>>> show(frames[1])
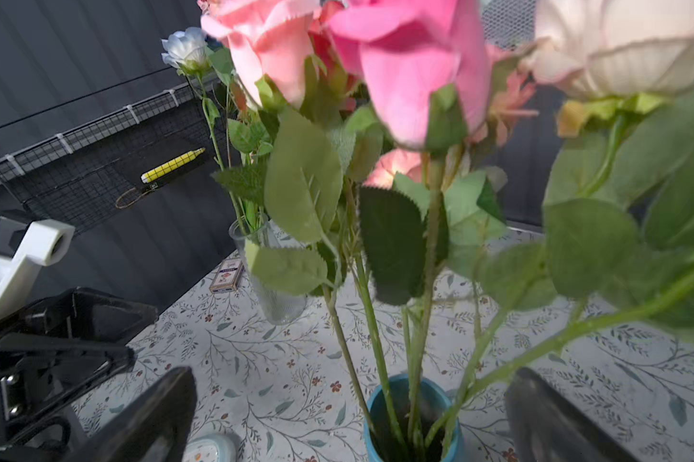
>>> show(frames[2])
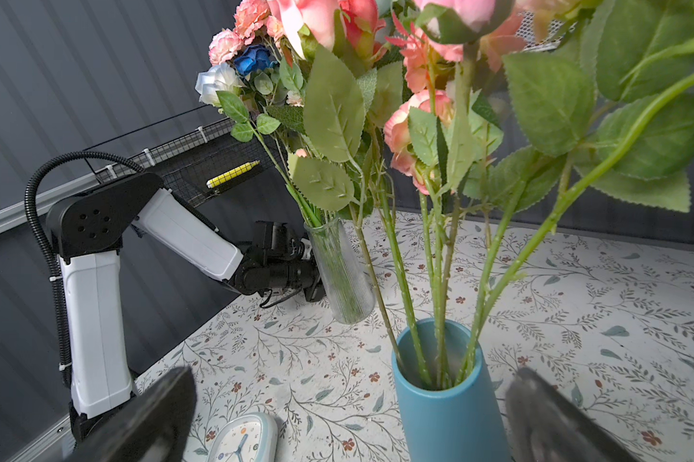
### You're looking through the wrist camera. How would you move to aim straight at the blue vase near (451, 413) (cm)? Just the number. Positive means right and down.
(+7, +14)

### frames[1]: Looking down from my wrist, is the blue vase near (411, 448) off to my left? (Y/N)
N

